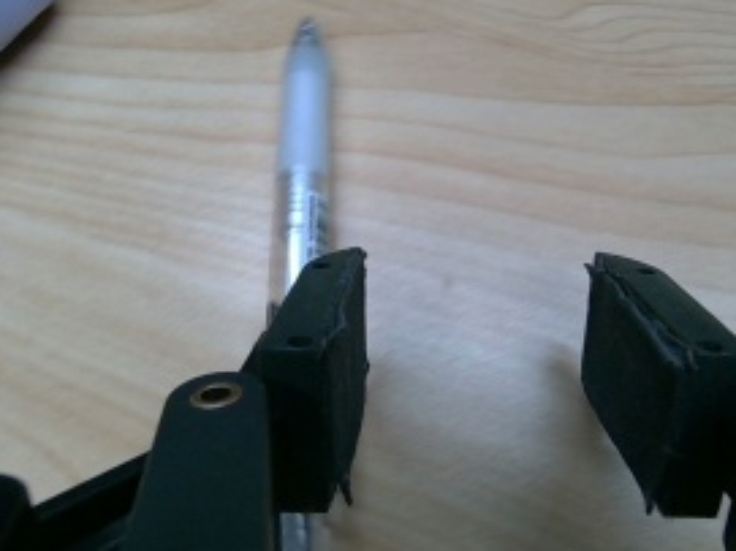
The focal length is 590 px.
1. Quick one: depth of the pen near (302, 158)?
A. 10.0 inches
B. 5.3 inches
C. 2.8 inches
B.
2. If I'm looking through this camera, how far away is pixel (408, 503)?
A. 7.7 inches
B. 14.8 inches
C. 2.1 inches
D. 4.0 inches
D.
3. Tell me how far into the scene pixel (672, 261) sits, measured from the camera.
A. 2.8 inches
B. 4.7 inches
B.
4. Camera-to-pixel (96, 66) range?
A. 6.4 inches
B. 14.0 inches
A.
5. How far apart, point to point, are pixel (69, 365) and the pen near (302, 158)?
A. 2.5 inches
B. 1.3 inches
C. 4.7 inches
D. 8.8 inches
A.
